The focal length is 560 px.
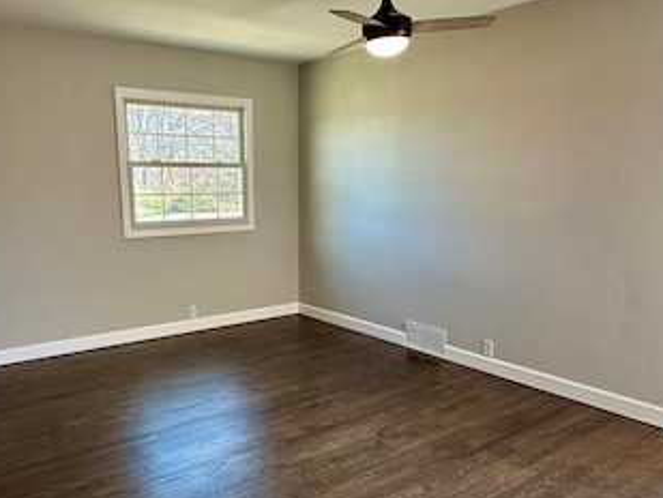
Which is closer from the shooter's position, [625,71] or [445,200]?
[625,71]

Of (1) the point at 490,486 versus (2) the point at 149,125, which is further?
(2) the point at 149,125

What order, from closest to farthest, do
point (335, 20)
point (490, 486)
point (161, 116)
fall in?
point (490, 486)
point (335, 20)
point (161, 116)

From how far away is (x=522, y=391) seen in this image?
3966mm

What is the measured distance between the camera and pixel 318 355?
4.72 meters

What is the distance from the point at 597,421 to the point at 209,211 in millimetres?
3708

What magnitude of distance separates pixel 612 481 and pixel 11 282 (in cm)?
431

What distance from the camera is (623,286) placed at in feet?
11.9

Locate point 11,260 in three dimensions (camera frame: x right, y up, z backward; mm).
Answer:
(-2559, -106, -4271)

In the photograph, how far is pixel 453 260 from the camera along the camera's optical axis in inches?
179

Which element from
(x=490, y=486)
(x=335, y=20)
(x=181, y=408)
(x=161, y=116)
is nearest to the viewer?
(x=490, y=486)

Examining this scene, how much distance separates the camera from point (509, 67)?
409cm

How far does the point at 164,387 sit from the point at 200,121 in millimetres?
2616

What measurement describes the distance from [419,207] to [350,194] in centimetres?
86

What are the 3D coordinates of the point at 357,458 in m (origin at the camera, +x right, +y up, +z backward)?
(0.13, -1.13, -2.93)

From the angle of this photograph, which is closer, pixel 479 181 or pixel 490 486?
pixel 490 486

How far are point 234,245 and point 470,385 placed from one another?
8.90ft

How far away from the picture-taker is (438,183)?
4.62 meters

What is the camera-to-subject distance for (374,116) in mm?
5117

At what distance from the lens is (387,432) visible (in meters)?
3.25

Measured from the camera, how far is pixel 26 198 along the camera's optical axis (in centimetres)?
431

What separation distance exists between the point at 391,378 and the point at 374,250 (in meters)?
1.43

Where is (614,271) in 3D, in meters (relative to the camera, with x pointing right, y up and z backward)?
(1.72, -0.17, -3.65)
